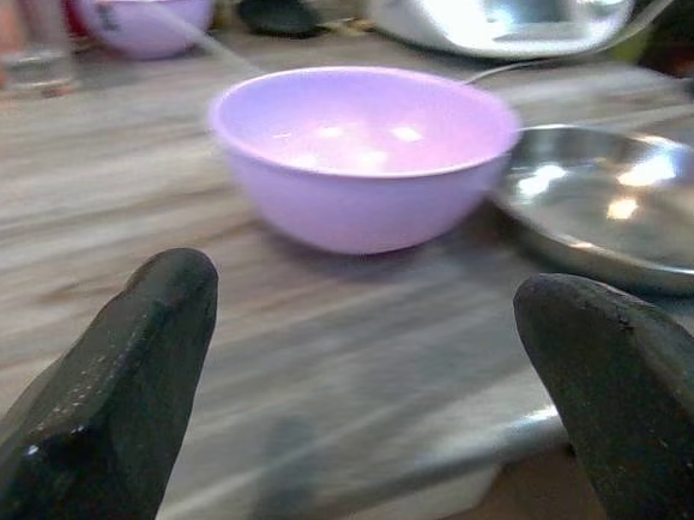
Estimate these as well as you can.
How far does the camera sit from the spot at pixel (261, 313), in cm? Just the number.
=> 19
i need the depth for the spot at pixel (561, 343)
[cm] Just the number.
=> 9
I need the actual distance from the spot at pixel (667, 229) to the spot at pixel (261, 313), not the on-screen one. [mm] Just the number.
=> 214
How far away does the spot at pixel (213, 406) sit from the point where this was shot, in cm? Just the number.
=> 16
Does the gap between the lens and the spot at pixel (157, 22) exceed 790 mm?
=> no
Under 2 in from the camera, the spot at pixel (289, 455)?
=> no
